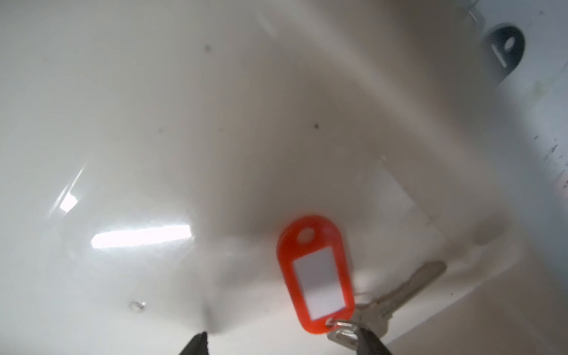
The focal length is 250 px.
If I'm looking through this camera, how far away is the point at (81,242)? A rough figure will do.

The camera is 3 inches from the point at (81,242).

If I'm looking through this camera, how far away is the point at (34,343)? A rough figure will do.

The camera is 3 inches from the point at (34,343).

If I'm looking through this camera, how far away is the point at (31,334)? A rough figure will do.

The camera is 3 inches from the point at (31,334).

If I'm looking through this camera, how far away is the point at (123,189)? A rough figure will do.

The camera is 3 inches from the point at (123,189).

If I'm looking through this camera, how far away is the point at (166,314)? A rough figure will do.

The camera is 4 inches from the point at (166,314).

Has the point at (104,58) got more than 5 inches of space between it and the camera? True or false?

false

